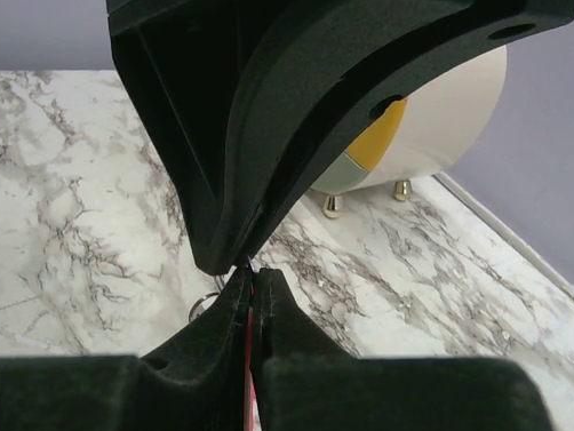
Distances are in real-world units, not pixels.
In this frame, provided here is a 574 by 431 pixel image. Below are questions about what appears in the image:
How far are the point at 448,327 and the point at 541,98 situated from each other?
337 mm

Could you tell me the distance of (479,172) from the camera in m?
0.68

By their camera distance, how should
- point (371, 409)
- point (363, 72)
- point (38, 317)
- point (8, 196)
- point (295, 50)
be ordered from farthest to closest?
1. point (8, 196)
2. point (38, 317)
3. point (363, 72)
4. point (295, 50)
5. point (371, 409)

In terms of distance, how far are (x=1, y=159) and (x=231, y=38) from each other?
1.515ft

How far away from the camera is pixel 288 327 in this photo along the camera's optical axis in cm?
9.2

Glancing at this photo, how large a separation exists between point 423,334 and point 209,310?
1.268ft

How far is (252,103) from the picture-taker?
0.283 feet

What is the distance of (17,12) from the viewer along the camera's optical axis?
1.950 ft

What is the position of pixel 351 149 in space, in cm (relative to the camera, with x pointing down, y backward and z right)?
(-6.8, -46.7, 6.6)

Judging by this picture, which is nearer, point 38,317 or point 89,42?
point 38,317

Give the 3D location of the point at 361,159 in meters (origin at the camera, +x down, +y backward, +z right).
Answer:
(-0.057, -0.462, 0.076)

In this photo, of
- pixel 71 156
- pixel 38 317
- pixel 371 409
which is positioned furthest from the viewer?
pixel 71 156

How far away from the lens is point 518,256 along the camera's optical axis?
0.59 metres

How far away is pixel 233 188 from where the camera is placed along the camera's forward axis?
0.372 ft

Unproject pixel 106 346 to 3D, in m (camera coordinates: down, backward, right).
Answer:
(0.102, -0.343, -0.140)

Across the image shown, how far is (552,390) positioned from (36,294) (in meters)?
0.48

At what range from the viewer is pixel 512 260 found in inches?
23.10

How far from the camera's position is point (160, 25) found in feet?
0.36

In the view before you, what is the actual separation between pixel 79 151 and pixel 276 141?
0.47 metres

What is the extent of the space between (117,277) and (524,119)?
548 millimetres

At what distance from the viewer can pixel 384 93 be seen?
102 millimetres

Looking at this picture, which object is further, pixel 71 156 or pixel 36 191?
pixel 71 156

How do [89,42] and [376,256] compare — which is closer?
[376,256]
